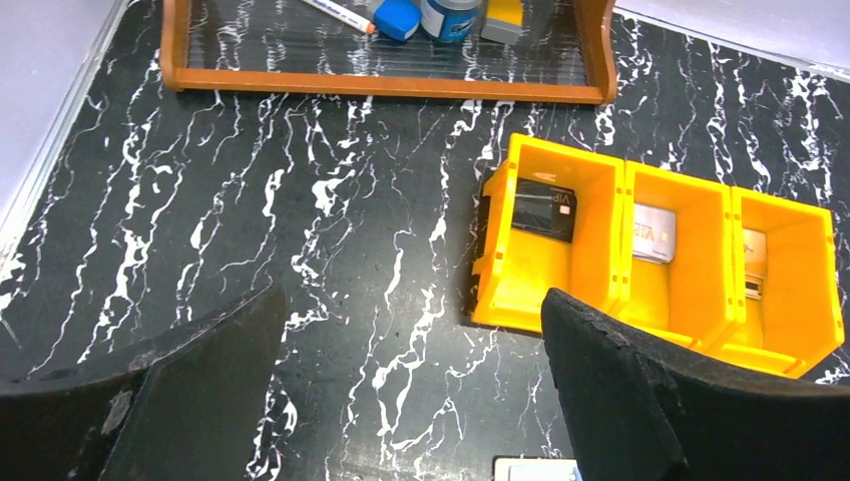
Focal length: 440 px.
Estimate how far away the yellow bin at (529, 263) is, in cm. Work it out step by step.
Real span ≈ 18.1 cm
Opposite edges: (538, 332), (563, 146)
Span in the image = √((563 − 538)² + (332 − 146)²) = 188 px
Distance from the camera = focal length × real span / span in the image = 440 × 18.1 / 188 = 42.4 cm
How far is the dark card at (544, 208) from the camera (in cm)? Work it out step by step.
Real span ≈ 5.7 cm
Opposite edges: (539, 233), (550, 185)
Span in the image = √((550 − 539)² + (233 − 185)²) = 49 px
Distance from the camera = focal length × real span / span in the image = 440 × 5.7 / 49 = 51.2 cm
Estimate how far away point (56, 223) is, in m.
0.404
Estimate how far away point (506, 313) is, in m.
0.412
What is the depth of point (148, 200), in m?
0.422
